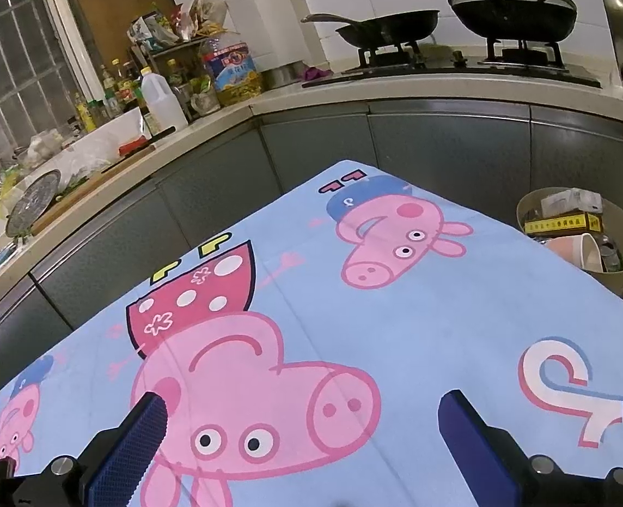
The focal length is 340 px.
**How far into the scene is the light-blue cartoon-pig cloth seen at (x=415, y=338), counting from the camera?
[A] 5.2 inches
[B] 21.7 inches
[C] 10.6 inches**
[C] 10.6 inches

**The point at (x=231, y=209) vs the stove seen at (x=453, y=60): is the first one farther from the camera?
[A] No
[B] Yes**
[B] Yes

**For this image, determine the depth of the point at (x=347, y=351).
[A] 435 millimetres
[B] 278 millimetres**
[B] 278 millimetres

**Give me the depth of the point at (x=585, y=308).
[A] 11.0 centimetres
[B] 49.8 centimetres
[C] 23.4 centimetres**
[C] 23.4 centimetres

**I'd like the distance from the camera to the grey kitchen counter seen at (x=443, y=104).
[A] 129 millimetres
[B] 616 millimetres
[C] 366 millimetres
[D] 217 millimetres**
[B] 616 millimetres

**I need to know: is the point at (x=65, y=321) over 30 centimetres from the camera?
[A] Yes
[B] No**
[A] Yes

